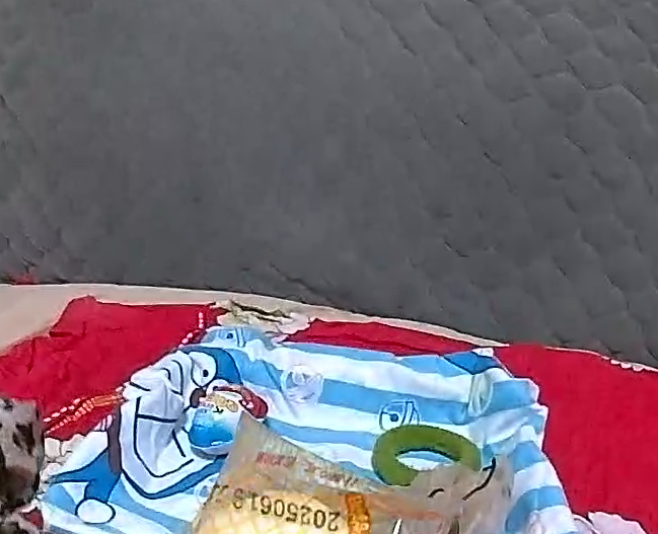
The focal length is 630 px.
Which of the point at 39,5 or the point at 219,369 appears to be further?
the point at 39,5

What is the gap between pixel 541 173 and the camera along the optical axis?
0.695 m

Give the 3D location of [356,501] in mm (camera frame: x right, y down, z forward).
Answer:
(5, 43, 109)

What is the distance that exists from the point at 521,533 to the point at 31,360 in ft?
1.619

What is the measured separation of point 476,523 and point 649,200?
511 mm

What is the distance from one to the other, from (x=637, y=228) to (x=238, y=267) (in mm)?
494

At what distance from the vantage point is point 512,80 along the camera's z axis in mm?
684

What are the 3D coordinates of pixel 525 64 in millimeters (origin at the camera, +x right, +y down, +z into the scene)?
(226, -246, 678)

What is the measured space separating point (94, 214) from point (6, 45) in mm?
305

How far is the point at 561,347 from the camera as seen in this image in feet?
2.368

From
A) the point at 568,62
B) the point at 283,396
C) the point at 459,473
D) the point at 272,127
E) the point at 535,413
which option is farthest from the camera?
the point at 272,127

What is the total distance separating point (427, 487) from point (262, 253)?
465 millimetres

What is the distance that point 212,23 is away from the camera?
73.9 centimetres

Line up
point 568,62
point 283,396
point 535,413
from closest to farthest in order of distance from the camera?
point 535,413 < point 283,396 < point 568,62

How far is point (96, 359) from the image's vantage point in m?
0.588

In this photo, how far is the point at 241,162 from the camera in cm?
76.4

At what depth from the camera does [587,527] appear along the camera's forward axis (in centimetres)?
37.9

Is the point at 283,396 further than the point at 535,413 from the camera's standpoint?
Yes

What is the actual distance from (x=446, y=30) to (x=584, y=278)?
1.077ft

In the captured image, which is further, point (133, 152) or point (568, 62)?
point (133, 152)

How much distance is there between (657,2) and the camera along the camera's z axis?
62.9 cm

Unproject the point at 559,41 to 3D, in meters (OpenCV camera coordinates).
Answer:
(0.266, -0.278, 0.664)

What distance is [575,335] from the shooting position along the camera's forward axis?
71.7 cm
